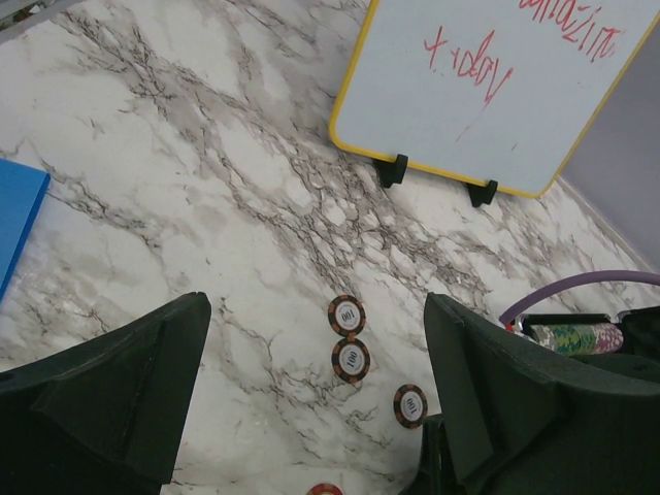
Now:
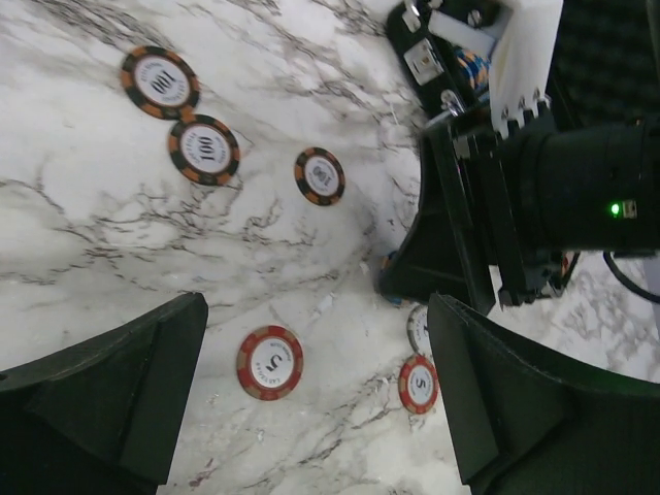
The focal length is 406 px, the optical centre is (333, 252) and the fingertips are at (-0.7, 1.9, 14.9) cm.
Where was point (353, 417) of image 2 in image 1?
out of view
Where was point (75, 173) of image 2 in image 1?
[286, 344]
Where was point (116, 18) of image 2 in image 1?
[341, 277]
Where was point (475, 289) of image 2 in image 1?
out of view
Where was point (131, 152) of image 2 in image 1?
[315, 345]
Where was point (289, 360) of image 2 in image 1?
out of view
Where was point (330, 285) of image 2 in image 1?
[385, 483]
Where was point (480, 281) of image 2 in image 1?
out of view
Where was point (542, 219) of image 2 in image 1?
out of view
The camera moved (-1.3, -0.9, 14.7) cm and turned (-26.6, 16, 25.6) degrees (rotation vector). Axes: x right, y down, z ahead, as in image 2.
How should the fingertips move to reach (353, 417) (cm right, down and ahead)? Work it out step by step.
In image 1: out of view, so can't triangulate
Depth by eye: about 25.0 cm
Right of the camera = (x - centre x) * depth / focal length = (353 - 333) * 25.0 / 406 = 1.2 cm
Down from the camera = (y - centre y) * depth / focal length = (417 - 252) * 25.0 / 406 = 10.2 cm
From the fingertips = (right, down, depth) - fingertips = (1.2, 10.2, 25.0) - (-0.7, 1.9, 14.9) = (1.9, 8.3, 10.1) cm
Is that point where the fingertips would close? no
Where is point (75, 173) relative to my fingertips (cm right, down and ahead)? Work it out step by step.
In image 1: (286, 344)
Lens distortion: small
With the camera's turn undone = (286, 344) rotated by (26.6, -16, -25.6) degrees = (172, 196)
Disparity in x = 172 - 75 = 97 px
Pixels from centre = 172 - 333 = -161 px
Depth = (focal length * move right - pixels from centre * move ahead) / disparity = (406 * (-1.3) - (-161) * 14.7) / 97 = (-527.8 - (-2366.7)) / 97 = 1838.9 / 97 = 19.0 cm
Right of the camera = (x - centre x) * depth / focal length = (75 - 333) * 19.0 / 406 = -12.1 cm
Down from the camera = (y - centre y) * depth / focal length = (173 - 252) * 19.0 / 406 = -3.7 cm
From the fingertips = (right, down, depth) - fingertips = (-12.1, -3.7, 19.0) - (-0.7, 1.9, 14.9) = (-11.4, -5.6, 4.1) cm
Is that point where the fingertips would close? no
